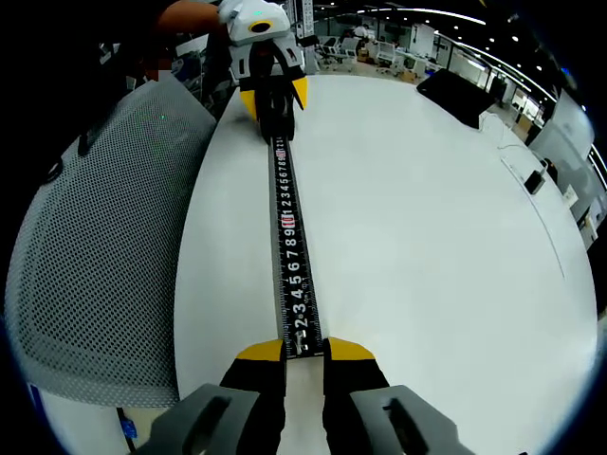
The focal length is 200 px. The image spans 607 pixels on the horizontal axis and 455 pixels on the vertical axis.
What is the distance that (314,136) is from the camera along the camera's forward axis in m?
0.246

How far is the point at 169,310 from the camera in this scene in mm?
148

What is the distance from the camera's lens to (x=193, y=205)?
18.8 cm

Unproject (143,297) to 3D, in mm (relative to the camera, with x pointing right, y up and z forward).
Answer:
(-143, -51, 129)

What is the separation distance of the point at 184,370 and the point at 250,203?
16.0 centimetres

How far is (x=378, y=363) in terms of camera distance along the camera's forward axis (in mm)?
113

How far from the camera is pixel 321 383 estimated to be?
4.25 inches

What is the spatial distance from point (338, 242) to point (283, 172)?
0.313 feet

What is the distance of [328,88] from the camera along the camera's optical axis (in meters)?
0.365

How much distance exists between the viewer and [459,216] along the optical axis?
175 mm

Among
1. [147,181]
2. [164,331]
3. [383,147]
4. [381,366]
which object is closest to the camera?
[381,366]

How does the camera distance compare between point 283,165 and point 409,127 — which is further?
point 409,127

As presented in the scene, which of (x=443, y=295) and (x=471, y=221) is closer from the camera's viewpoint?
(x=443, y=295)

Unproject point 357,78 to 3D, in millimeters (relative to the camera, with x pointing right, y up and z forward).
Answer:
(153, 480, 441)

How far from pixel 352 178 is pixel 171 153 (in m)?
0.234

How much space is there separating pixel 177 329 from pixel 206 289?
0.140 ft

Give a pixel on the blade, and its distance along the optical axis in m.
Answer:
(289, 238), 0.158 m

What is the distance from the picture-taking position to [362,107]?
12.00 inches
